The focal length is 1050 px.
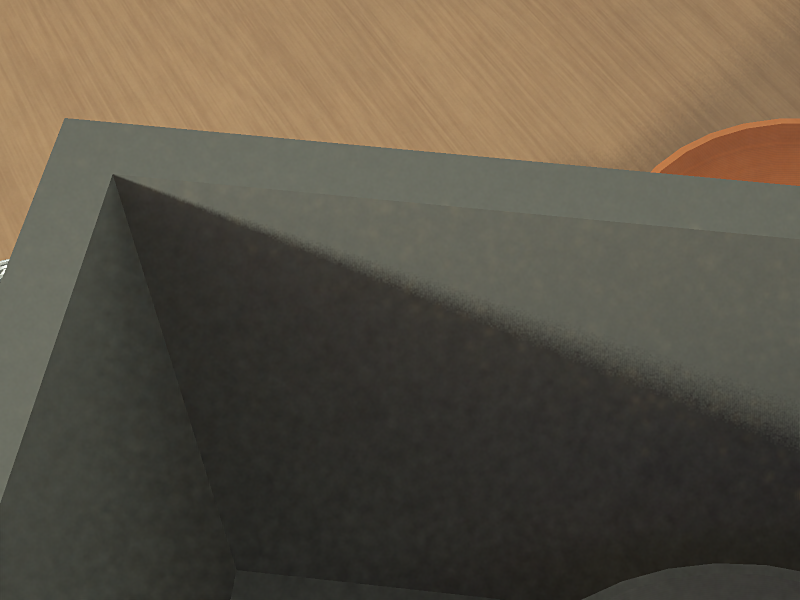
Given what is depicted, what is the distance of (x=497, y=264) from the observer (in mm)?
211

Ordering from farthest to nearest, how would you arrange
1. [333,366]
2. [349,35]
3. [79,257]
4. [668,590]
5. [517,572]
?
1. [349,35]
2. [517,572]
3. [668,590]
4. [333,366]
5. [79,257]

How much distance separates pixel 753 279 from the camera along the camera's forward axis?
8.14 inches

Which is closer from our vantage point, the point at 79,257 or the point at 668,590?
the point at 79,257

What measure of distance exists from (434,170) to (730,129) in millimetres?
286

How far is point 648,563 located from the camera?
334 mm

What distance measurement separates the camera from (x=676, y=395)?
0.25m

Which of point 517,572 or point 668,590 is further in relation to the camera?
point 517,572

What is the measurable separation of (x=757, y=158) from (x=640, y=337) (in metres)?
0.26

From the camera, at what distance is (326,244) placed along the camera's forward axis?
0.696 feet

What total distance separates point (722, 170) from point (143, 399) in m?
0.30

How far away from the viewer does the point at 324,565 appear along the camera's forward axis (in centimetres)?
36.7

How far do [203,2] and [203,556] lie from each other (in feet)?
1.10

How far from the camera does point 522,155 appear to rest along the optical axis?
1.638ft

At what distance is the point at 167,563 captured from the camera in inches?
10.83

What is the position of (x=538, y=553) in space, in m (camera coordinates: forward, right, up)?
(0.337, 0.044, -0.081)

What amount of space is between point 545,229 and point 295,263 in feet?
0.17

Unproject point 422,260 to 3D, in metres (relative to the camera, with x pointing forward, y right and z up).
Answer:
(0.213, 0.005, 0.008)

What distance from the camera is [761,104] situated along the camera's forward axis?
52.1 cm

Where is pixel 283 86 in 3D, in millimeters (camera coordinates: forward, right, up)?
(522, -58, 106)

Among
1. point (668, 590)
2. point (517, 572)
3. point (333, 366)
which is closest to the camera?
point (333, 366)

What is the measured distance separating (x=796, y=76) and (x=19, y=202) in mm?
384
